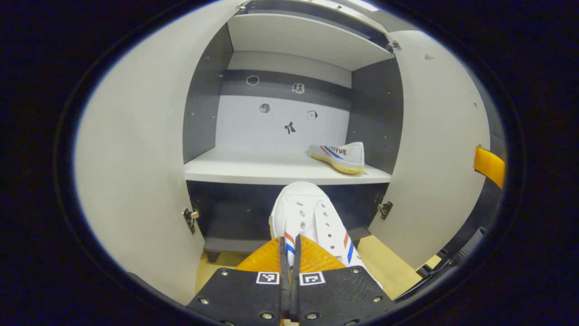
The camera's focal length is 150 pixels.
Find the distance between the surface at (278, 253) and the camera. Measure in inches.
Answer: Estimated at 3.9 in.
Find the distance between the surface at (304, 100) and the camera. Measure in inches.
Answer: Estimated at 23.3 in.
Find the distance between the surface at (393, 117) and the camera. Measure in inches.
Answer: Estimated at 15.5 in.
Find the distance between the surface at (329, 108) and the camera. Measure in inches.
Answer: Estimated at 24.9 in.
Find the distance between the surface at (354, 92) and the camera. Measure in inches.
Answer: Estimated at 23.8 in.
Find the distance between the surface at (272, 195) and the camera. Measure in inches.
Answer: Estimated at 20.5 in.
